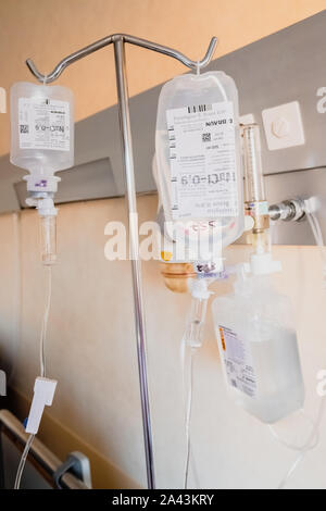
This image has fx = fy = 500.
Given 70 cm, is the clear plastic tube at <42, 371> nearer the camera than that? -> Yes
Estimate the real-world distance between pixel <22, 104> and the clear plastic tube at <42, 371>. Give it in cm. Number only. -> 28.1
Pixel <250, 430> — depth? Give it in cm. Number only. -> 63.2
